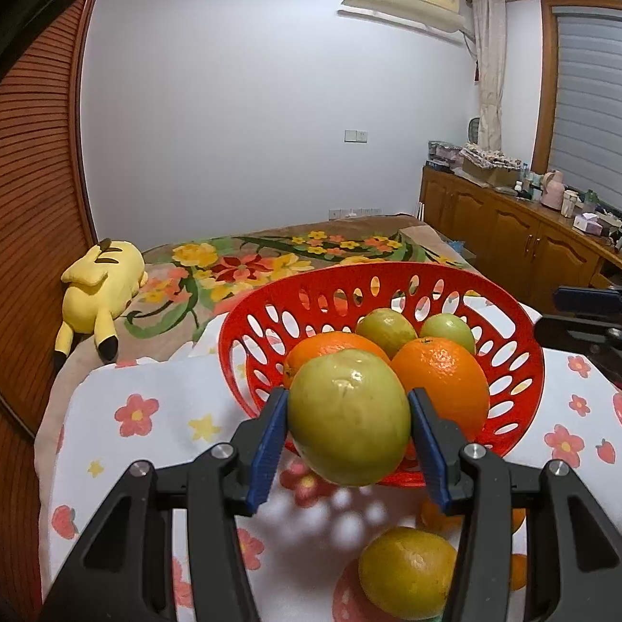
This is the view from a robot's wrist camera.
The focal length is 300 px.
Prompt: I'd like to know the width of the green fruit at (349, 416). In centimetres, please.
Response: 4.6 centimetres.

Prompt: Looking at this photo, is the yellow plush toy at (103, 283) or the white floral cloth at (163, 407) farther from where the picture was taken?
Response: The yellow plush toy.

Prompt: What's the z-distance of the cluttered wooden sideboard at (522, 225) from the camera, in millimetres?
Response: 1371 millimetres.

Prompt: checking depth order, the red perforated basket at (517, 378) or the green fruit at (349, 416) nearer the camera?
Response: The green fruit.

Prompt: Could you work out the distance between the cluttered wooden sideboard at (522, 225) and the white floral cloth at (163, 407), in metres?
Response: 1.705 metres.

